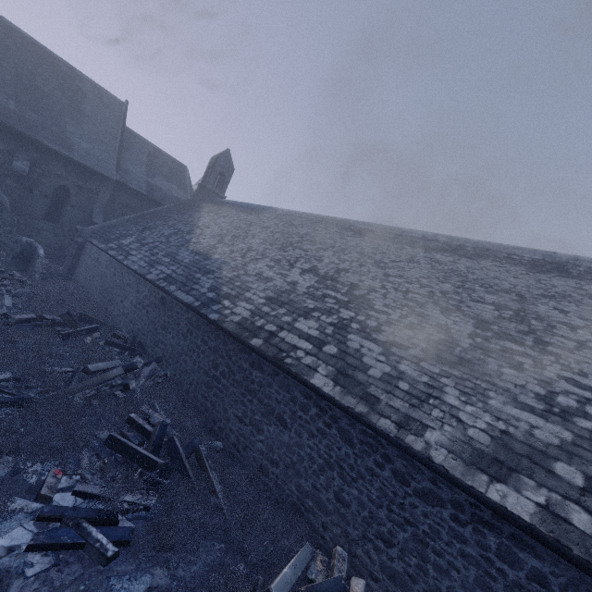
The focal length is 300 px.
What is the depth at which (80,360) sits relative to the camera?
8.77 m

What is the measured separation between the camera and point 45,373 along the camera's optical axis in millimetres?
7629

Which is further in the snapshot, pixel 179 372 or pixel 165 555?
pixel 179 372

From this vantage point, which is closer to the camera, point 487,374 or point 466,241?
point 487,374

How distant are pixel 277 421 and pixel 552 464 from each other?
4.95 metres

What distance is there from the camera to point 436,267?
10297 millimetres

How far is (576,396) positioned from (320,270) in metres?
7.43

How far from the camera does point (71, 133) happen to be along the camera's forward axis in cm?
1919

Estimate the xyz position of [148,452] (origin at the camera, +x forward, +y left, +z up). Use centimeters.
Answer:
(594, 296, -315)

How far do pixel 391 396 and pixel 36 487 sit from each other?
20.6 ft

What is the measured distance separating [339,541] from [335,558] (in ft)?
1.28

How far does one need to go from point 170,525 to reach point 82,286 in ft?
52.7

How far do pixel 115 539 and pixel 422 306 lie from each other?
8.11m

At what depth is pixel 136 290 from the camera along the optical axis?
1280 centimetres

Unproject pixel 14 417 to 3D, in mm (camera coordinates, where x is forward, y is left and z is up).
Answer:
(5555, 5286, -2283)

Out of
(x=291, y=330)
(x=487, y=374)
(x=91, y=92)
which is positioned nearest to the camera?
(x=487, y=374)

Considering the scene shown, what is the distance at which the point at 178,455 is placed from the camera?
239 inches

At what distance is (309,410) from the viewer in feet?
21.2

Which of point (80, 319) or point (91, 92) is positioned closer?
point (80, 319)

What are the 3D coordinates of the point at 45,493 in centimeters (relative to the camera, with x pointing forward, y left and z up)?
(462, 391, -309)

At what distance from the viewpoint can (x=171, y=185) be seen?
83.1 feet

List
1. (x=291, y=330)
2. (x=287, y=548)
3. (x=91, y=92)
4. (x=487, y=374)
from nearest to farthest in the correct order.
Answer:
(x=287, y=548) < (x=487, y=374) < (x=291, y=330) < (x=91, y=92)

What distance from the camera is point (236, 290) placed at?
1023 centimetres
